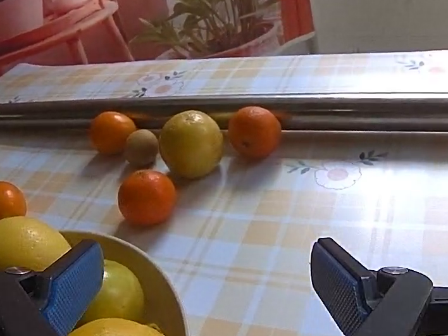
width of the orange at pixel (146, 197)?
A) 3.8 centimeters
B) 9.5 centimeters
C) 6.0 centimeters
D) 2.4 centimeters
A
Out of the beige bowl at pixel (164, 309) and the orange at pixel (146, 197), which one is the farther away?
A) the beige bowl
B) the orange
B
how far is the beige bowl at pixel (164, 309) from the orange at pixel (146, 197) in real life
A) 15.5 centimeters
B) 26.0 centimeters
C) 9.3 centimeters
C
